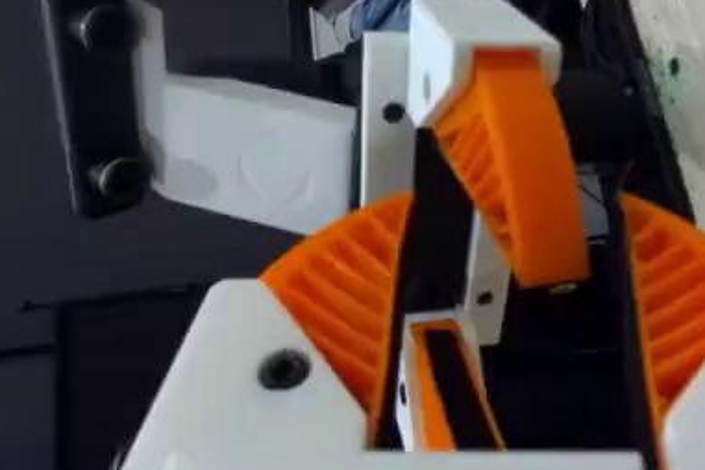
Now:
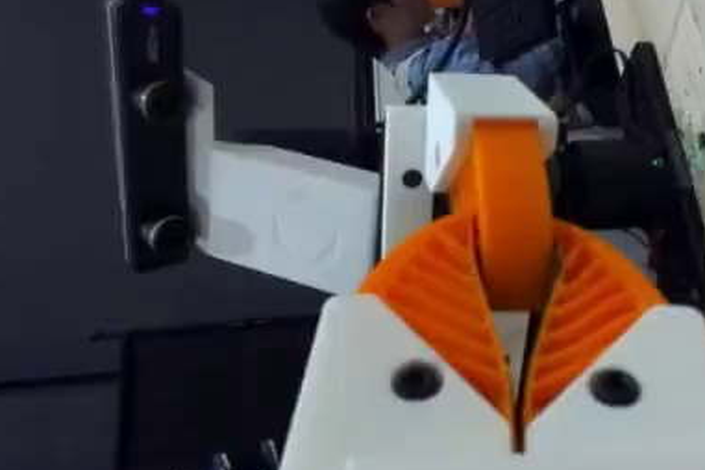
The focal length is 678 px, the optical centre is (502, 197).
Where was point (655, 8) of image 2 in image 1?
out of view
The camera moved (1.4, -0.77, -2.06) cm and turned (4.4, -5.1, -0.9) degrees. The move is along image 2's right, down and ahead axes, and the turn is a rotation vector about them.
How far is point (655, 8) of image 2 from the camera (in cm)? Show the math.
Same point in image 1: out of view, so can't triangulate
Depth by eye: about 45.1 cm
